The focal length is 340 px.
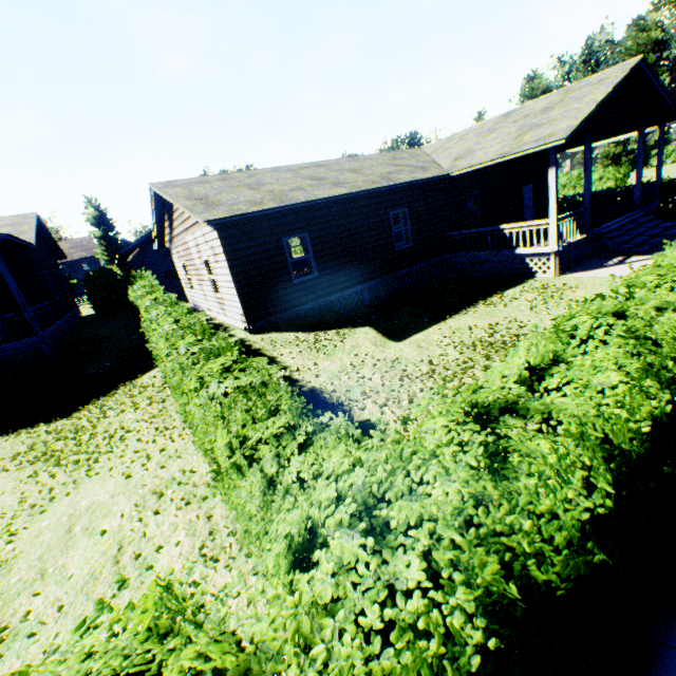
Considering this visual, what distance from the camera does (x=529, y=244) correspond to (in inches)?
559

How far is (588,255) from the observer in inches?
540

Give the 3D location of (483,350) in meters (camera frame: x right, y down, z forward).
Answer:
(3.51, 0.29, 8.17)

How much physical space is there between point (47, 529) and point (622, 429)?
25.4ft

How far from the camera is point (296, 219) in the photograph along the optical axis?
11828mm

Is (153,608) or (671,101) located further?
(671,101)

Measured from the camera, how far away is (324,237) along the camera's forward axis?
12.5 meters

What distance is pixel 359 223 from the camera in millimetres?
13289

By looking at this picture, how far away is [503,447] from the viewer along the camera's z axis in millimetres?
2570

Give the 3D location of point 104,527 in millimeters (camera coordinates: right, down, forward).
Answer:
(-3658, 2965, 5285)

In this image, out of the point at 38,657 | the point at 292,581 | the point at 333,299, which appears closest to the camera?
the point at 292,581

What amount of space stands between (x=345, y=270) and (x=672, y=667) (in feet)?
39.7

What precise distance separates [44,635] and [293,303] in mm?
9729

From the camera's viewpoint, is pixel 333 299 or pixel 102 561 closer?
pixel 102 561

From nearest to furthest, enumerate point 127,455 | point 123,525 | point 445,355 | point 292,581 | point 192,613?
1. point 192,613
2. point 292,581
3. point 123,525
4. point 127,455
5. point 445,355

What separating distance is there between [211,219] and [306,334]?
4.40 metres

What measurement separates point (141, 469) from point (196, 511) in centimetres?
203

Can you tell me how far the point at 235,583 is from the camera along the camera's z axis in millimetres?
1807

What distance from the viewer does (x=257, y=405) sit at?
15.2 feet

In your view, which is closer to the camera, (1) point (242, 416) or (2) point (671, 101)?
(1) point (242, 416)

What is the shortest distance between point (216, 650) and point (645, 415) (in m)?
2.94

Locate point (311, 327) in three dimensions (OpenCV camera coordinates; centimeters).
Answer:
(-92, -34, 1159)

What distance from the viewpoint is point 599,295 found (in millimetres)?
4129
